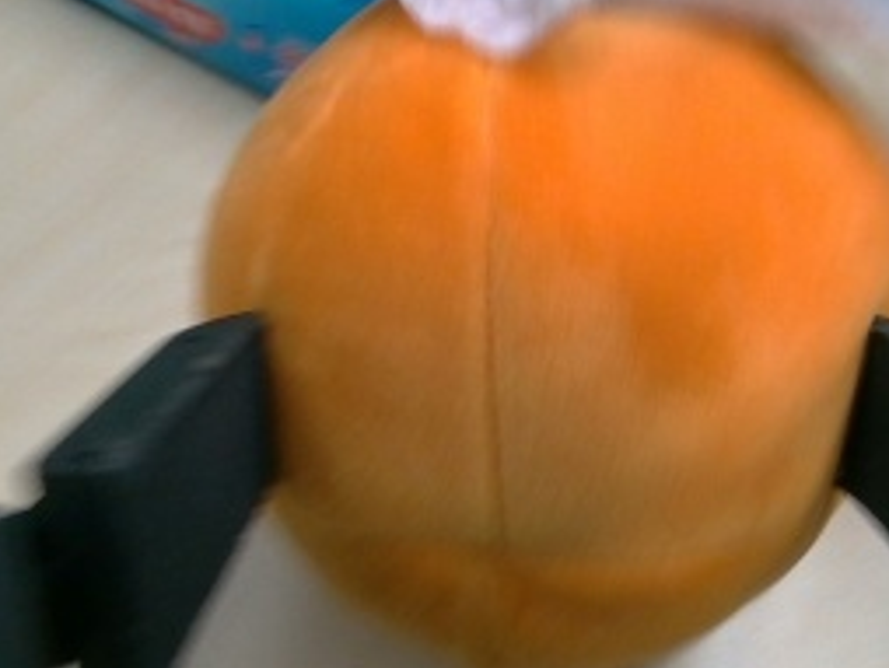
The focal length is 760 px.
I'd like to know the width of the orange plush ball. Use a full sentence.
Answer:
The real width of the orange plush ball is roughly 8 cm.
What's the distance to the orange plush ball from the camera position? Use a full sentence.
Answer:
The depth of the orange plush ball is 8 cm.
